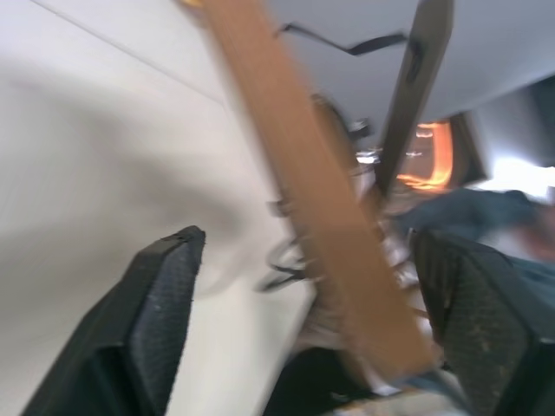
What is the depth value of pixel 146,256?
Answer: From the viewpoint of this photo, pixel 146,256 is 7.6 centimetres away.
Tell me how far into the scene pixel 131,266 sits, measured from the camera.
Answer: Measured from the camera, pixel 131,266 is 7.3 centimetres away.
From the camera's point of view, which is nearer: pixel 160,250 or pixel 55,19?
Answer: Of pixel 55,19 and pixel 160,250, the one nearer the lens is pixel 160,250.
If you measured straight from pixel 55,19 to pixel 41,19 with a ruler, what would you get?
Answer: The real-world distance between pixel 55,19 and pixel 41,19 is approximately 1.9 centimetres.
